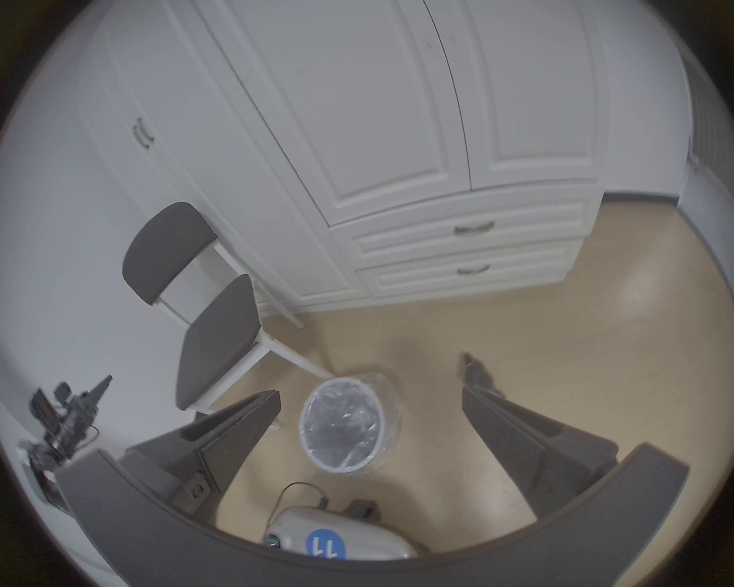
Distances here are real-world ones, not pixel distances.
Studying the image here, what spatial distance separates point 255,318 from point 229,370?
166 millimetres

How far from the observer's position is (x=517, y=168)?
0.343m

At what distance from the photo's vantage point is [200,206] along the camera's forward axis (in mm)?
522

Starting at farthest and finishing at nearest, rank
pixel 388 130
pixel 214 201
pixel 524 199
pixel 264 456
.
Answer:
pixel 264 456, pixel 214 201, pixel 524 199, pixel 388 130

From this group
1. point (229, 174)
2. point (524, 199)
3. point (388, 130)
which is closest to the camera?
point (388, 130)

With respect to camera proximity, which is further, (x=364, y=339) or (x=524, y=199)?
(x=364, y=339)

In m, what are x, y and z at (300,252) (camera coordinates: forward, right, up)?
(0.668, -0.233, 0.145)

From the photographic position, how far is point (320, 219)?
21.57 inches

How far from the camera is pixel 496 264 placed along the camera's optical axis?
0.582m

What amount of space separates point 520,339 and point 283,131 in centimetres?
91.1

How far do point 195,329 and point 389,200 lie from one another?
0.772 meters

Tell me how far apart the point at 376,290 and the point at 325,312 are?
0.342 metres

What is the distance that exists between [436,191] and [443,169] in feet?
0.188

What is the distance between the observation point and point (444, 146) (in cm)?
35.0

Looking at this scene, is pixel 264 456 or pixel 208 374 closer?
pixel 208 374

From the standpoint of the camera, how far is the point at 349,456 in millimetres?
407

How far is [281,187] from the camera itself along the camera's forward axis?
18.57 inches

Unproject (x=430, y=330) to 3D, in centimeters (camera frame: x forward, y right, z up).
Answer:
(72.7, 24.0, -13.7)

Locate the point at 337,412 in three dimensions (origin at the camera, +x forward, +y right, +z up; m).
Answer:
(0.530, -0.087, -0.351)

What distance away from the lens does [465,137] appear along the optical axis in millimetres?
324

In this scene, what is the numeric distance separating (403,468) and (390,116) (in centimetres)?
90.4

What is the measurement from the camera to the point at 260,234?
61.5cm

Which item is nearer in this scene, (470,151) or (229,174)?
(470,151)
